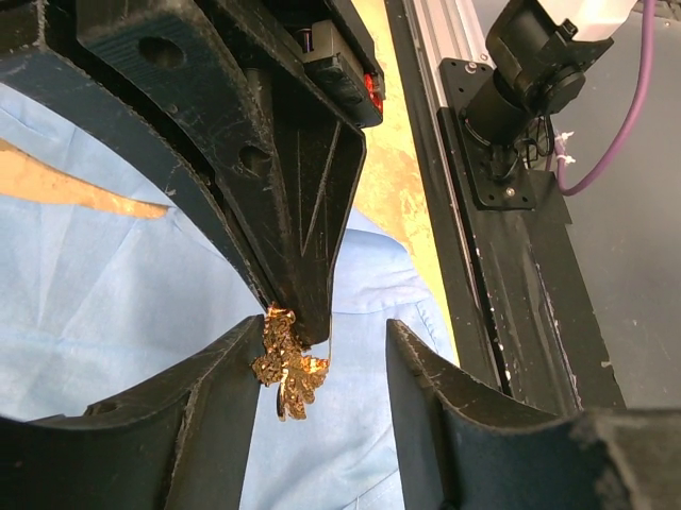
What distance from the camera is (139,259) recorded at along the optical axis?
0.297 meters

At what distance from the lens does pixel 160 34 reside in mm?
74

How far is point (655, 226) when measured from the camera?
46.7 centimetres

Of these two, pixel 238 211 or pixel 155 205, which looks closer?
pixel 238 211

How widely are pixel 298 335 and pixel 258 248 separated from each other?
0.037 m

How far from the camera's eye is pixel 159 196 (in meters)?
0.320

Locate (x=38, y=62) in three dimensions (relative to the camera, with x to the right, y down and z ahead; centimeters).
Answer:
(-6.1, -3.9, 8.1)

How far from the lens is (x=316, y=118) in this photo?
13.4 centimetres

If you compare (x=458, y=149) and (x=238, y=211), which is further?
(x=458, y=149)

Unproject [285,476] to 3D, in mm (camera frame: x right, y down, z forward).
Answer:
(-38, 136, 257)

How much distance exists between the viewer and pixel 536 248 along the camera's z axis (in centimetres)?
40.8

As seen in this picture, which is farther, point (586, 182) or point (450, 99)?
point (450, 99)

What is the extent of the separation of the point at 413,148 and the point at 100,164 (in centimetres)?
28.3

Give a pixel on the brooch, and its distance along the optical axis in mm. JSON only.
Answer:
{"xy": [289, 367], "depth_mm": 137}

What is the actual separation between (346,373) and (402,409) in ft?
0.634

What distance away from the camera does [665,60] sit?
627 millimetres

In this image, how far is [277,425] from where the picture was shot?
273mm

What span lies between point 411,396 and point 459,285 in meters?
0.305
